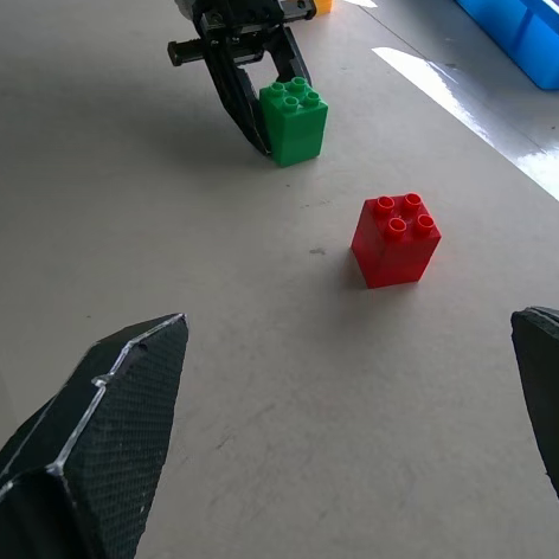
The green cube sits 0.268 m from the camera.
To fit around the green cube, the fingers should spread 0.037 m.
